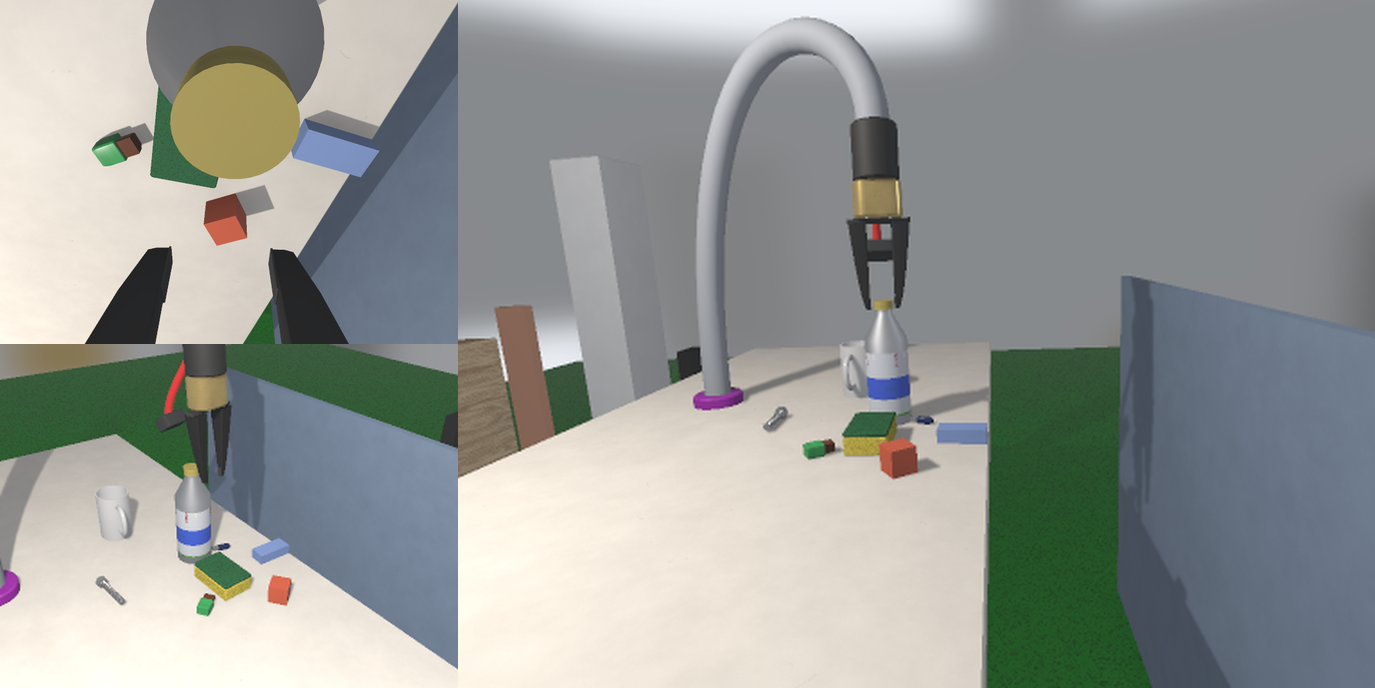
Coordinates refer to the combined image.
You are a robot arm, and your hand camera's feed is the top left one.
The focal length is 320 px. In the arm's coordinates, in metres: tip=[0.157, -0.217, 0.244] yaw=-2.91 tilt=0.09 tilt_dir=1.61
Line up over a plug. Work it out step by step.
Plug: pixel (116, 148)
Where the gripper would land: (228, 73)
Gap right in the image ≈ -0.100 m
Gap up in the image ≈ -0.066 m
Image right, in the arm's axes = (cos(yaw), sin(yaw)) = (cos(-2.91), sin(-2.91)) = (-0.973, -0.230)
Image up, in the arm's axes = (-sin(yaw), cos(yaw)) = (0.230, -0.973)
Move = gap right * image right + gap up * image up = -0.100 * (-0.973, -0.230) + (-0.066) * (0.230, -0.973) = (0.082, 0.087) m
New position = tip + move = (0.157, -0.217) + (0.082, 0.087) = (0.239, -0.130) m
Length of the move = sqrt(0.082^2 + 0.087^2) = 0.120 m
Lined up to begin with (within 0.02 m)? 0.120 >= 0.02, so no
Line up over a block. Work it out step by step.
Block: pixel (334, 148)
Where the gripper would land: (228, 73)
Gap right in the image ≈ 0.096 m
Gap up in the image ≈ -0.056 m
Image right, in the arm's axes = (cos(yaw), sin(yaw)) = (cos(-2.91), sin(-2.91)) = (-0.973, -0.230)
Image up, in the arm's axes = (-sin(yaw), cos(yaw)) = (0.230, -0.973)
Move = gap right * image right + gap up * image up = 0.096 * (-0.973, -0.230) + (-0.056) * (0.230, -0.973) = (-0.106, 0.032) m
New position = tip + move = (0.157, -0.217) + (-0.106, 0.032) = (0.051, -0.185) m
Length of the move = sqrt((-0.106)^2 + 0.032^2) = 0.111 m
Lined up to begin with (within 0.02 m)? 0.111 >= 0.02, so no
